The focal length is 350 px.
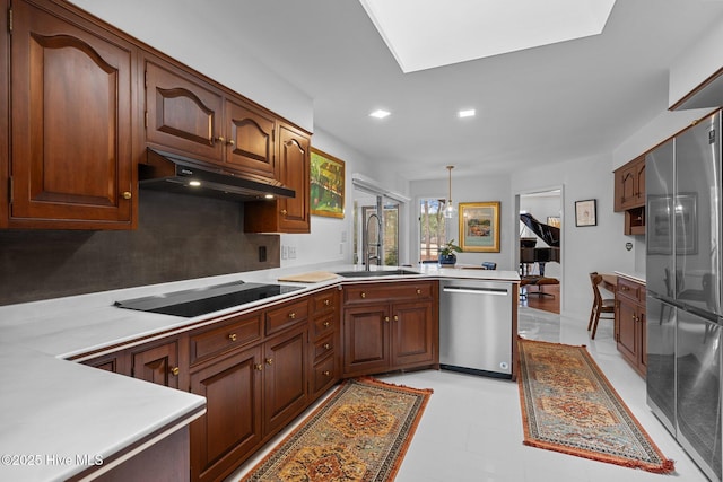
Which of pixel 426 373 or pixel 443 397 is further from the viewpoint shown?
pixel 426 373

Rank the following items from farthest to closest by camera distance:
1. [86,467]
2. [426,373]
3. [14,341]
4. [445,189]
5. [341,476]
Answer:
[445,189], [426,373], [341,476], [14,341], [86,467]

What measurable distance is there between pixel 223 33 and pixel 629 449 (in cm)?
326

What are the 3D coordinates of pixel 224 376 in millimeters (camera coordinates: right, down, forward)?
(-632, 624, 1634)

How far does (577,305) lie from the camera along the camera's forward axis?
16.8ft

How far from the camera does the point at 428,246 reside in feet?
23.2

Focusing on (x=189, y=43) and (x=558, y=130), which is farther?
(x=558, y=130)

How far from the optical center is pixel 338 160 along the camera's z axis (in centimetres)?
396

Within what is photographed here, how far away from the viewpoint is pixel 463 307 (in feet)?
10.0

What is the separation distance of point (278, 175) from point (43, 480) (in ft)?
6.99

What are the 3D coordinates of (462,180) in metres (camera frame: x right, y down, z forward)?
(1.93, -1.17, 6.79)

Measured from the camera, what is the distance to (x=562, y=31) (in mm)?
2086

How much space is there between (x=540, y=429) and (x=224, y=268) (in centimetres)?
225

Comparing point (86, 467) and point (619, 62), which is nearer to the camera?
point (86, 467)

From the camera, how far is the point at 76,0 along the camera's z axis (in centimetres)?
132

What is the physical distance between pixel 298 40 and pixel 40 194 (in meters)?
1.53

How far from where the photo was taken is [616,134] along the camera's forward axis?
3.99m

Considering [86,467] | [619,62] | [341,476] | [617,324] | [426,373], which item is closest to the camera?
[86,467]

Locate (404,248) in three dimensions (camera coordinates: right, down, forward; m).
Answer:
(0.80, 0.15, 6.55)

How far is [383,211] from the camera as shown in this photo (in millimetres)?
5832

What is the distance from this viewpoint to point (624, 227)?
4492mm

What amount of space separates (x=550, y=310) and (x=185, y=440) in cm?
621

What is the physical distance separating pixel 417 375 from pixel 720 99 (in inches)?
111
